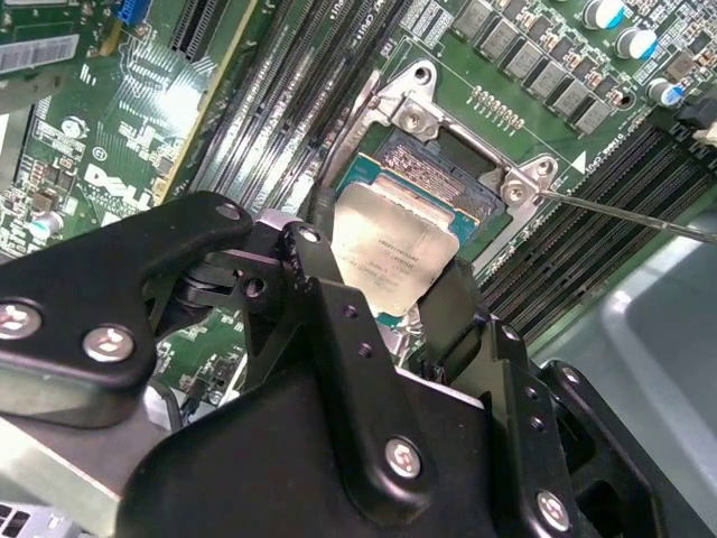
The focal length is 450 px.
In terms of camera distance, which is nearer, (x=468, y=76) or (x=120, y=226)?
(x=120, y=226)

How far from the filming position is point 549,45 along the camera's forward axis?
0.460 ft

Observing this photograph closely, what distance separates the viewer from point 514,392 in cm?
9.4

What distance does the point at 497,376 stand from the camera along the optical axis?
0.102m

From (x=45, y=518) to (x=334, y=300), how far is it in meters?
0.223

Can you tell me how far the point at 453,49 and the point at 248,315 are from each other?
0.106 m

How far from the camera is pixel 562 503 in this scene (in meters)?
0.071

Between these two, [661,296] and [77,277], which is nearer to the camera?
[77,277]

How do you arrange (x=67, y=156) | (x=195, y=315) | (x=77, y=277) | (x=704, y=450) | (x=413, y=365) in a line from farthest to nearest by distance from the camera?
(x=413, y=365) > (x=67, y=156) > (x=704, y=450) > (x=195, y=315) > (x=77, y=277)

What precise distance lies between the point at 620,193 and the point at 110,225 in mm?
165

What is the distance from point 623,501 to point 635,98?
4.99 inches

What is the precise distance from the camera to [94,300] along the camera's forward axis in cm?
6.7

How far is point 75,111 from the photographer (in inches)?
6.15

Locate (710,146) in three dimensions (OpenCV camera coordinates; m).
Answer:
(0.115, -0.039, 0.143)

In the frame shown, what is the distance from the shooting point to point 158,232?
8.9 centimetres

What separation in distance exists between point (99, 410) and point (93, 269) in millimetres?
25

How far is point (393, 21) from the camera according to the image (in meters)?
0.135

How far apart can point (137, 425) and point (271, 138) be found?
0.381 feet

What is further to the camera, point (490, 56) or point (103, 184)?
point (103, 184)

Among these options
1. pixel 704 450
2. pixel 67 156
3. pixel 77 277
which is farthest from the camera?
pixel 67 156

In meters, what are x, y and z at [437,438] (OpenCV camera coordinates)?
(0.015, 0.031, 0.080)

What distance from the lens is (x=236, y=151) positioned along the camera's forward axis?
16.0 cm

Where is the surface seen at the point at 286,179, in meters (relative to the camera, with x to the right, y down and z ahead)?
(-0.026, -0.032, 0.166)
